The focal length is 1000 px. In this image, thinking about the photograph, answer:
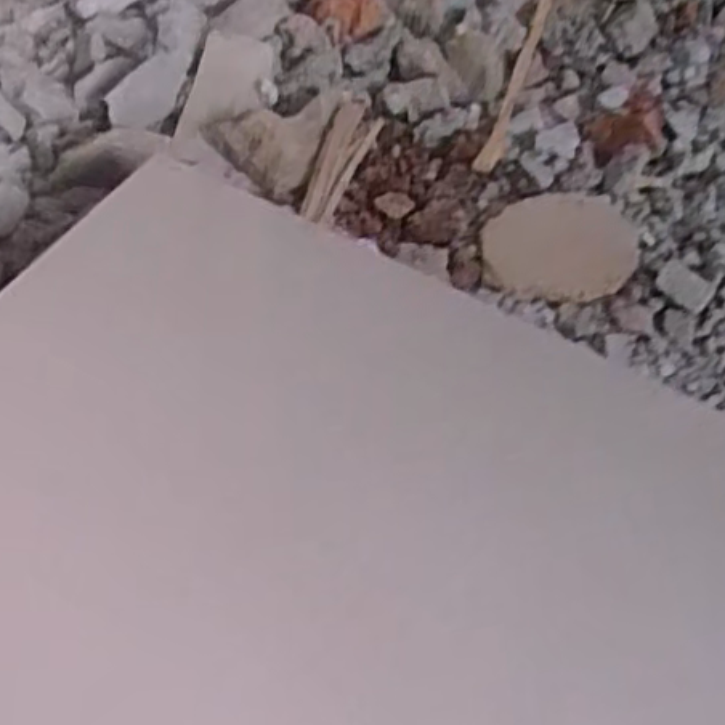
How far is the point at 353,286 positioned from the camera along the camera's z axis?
1.848 ft

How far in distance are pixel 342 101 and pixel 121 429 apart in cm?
32.3

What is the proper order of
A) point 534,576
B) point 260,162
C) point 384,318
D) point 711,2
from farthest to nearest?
point 711,2 > point 260,162 > point 384,318 > point 534,576

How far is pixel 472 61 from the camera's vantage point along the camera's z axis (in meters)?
0.79

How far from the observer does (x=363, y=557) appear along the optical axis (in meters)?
0.51

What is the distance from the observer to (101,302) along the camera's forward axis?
1.819ft

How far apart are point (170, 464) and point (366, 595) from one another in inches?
4.90

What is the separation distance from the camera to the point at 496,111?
2.470ft

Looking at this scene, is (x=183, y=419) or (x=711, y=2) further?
(x=711, y=2)

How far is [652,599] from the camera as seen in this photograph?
0.48 metres

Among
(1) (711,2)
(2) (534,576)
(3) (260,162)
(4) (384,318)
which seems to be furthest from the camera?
(1) (711,2)

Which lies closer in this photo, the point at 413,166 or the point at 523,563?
the point at 523,563

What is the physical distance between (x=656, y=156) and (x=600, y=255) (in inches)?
4.52

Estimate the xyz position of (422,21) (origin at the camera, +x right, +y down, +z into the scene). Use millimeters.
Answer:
(49, -279, 819)

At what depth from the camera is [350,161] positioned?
714mm

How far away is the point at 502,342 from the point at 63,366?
0.24m

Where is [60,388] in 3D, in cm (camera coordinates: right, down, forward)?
(-16.3, 1.4, 53.6)

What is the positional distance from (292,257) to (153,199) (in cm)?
9.1

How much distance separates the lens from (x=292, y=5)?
0.82 metres

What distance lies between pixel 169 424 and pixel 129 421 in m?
0.02

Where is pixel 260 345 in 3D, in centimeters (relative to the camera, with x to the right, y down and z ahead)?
(-5.6, -0.9, 54.6)

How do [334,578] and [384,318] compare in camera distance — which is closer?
[334,578]

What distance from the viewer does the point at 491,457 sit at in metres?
0.52
